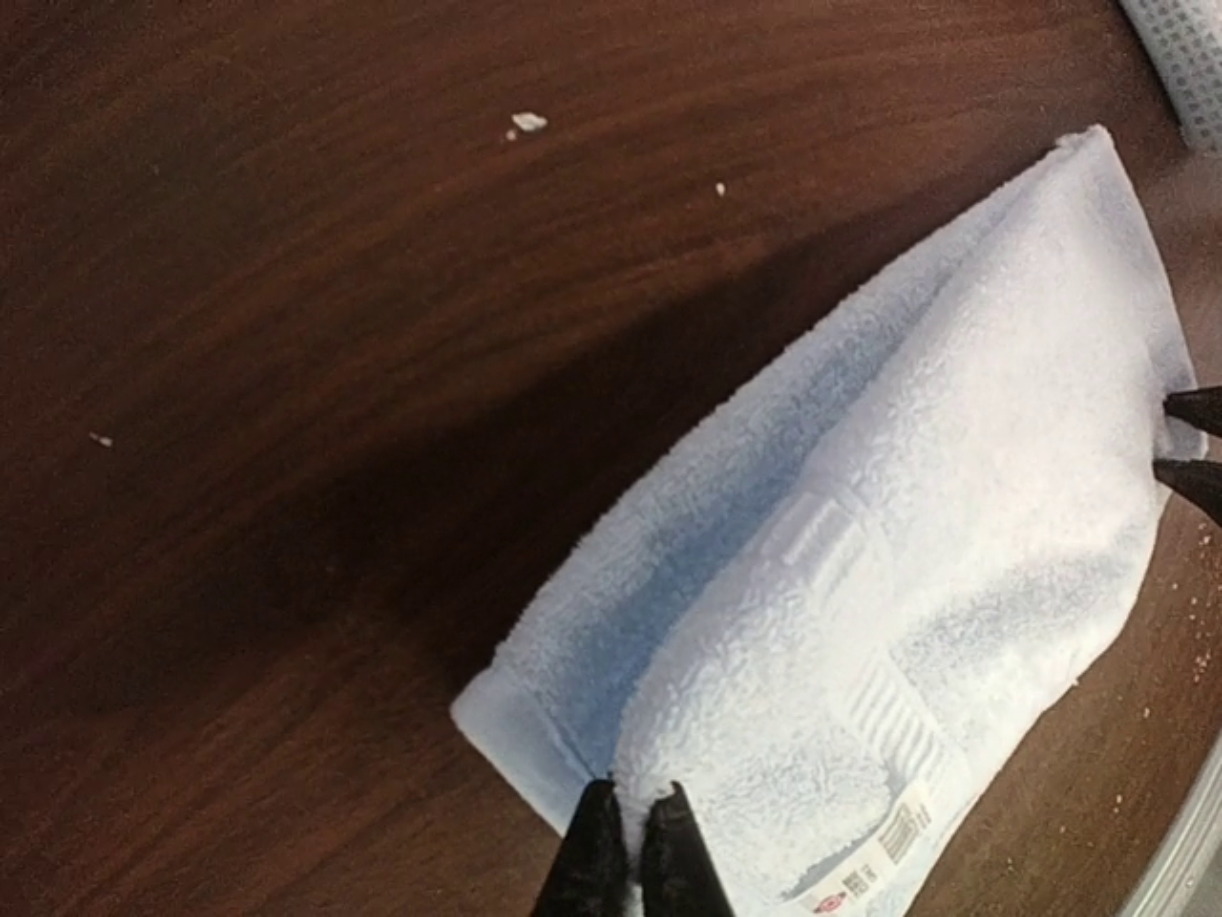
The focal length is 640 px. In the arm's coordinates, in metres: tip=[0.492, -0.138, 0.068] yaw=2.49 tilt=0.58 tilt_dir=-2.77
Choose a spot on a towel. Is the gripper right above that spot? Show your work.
Towel: at (863, 616)
Going straight down, the gripper lands at: (590, 755)
Error right in the picture ≈ 0.080 m
Error up in the picture ≈ 0.020 m
Picture right, in the arm's axes = (cos(yaw), sin(yaw)) = (cos(2.49), sin(2.49)) = (-0.795, 0.606)
Picture up, in the arm's axes = (-sin(yaw), cos(yaw)) = (-0.606, -0.795)
Move = error right · picture right + error up · picture up = 0.080 · (-0.795, 0.606) + 0.020 · (-0.606, -0.795) = (-0.076, 0.033) m
Goal = tip + move = (0.492, -0.138) + (-0.076, 0.033) = (0.416, -0.105) m
Distance to move = √((-0.076)² + 0.033²) = 0.083 m
Lined up (within 0.02 m)? 0.083 ≥ 0.02, so no
